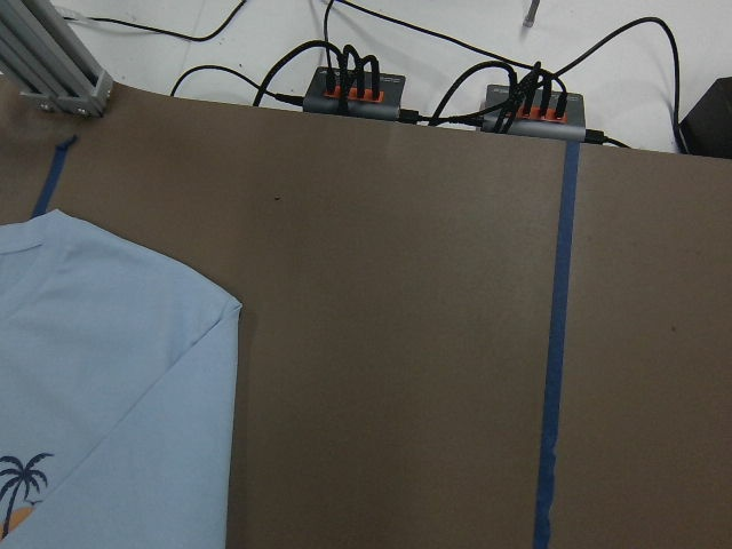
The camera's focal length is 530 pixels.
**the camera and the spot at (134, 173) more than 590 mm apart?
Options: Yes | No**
No

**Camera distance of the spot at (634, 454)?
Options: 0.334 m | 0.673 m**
0.334 m

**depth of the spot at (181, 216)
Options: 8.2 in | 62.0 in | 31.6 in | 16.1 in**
16.1 in

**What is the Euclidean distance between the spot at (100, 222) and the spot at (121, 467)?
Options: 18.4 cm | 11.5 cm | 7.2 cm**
18.4 cm

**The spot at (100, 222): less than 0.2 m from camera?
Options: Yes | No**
No

